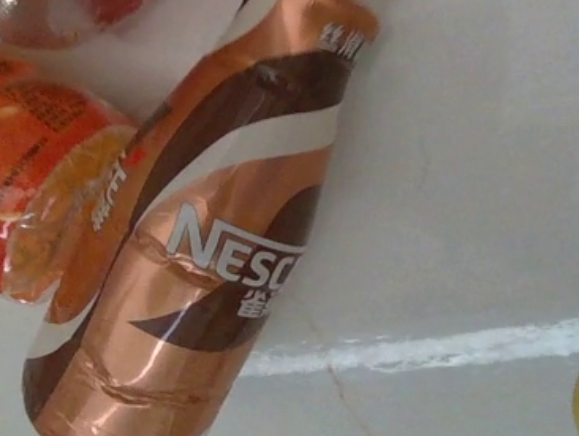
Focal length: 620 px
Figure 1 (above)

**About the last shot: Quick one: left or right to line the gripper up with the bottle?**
left

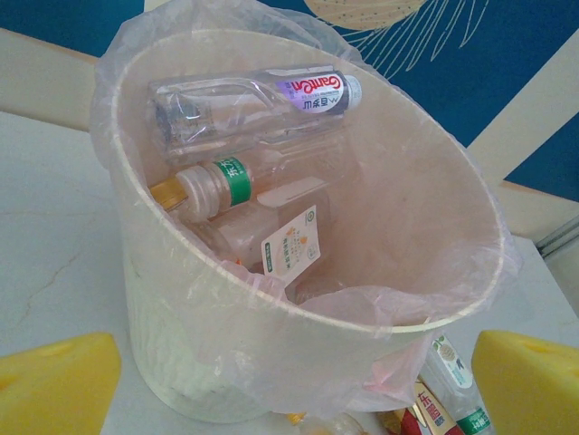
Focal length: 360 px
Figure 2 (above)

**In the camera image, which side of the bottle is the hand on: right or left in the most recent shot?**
right

